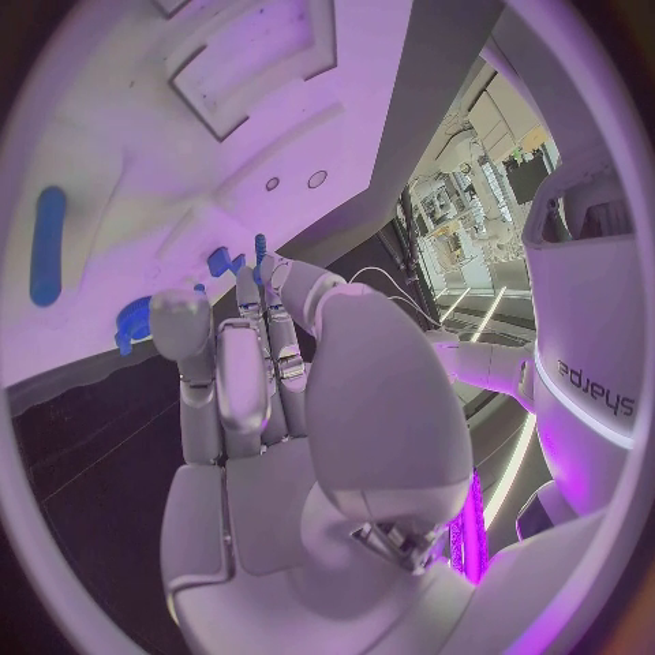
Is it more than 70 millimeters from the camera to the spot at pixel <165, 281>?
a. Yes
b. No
a. Yes
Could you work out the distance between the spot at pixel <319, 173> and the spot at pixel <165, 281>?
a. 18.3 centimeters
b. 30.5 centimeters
a. 18.3 centimeters
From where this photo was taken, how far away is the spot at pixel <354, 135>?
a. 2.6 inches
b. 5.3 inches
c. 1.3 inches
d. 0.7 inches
b. 5.3 inches
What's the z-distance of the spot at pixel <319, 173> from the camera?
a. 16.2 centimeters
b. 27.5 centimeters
a. 16.2 centimeters
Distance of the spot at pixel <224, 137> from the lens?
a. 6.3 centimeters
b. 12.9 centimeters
a. 6.3 centimeters
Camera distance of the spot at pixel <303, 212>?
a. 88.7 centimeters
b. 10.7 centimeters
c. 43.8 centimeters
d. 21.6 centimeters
d. 21.6 centimeters
